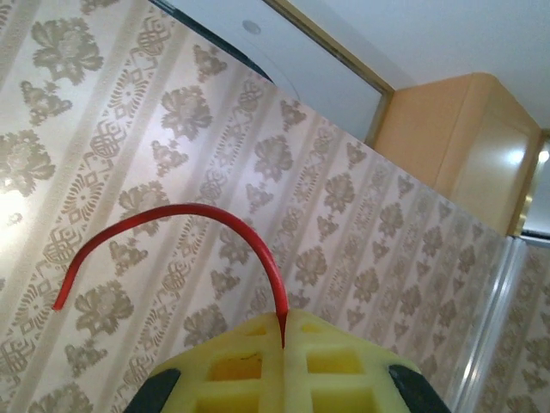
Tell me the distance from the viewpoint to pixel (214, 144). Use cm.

approx. 45.9 centimetres

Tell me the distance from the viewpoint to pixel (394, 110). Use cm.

approx. 228.4 centimetres

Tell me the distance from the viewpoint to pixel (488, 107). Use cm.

approx. 184.8 centimetres

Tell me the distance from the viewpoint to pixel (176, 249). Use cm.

approx. 45.1 centimetres

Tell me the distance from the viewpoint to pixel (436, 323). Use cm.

approx. 75.5 centimetres

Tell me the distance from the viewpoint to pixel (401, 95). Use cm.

approx. 226.6 centimetres

